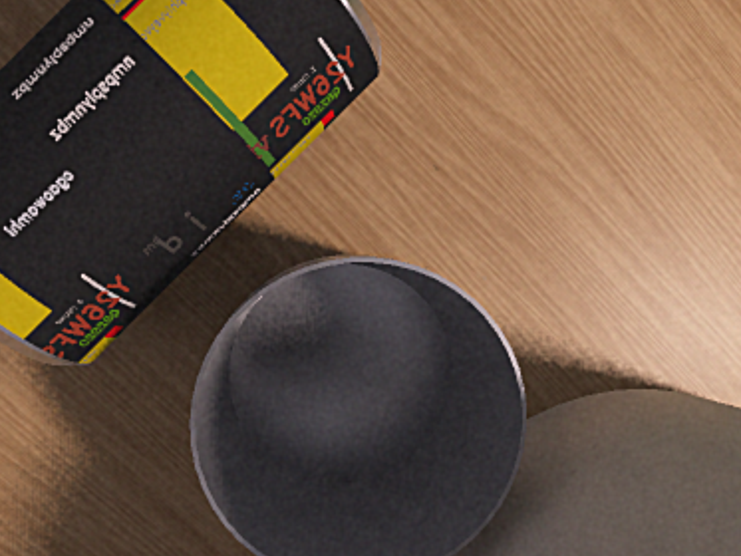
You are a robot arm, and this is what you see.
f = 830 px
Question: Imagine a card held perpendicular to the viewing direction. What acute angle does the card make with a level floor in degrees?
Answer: 7 degrees

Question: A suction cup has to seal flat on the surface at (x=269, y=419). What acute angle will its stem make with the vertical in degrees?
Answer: 0 degrees

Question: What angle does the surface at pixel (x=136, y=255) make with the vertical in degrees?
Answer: 44 degrees

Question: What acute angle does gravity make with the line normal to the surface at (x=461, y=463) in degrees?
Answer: 88 degrees

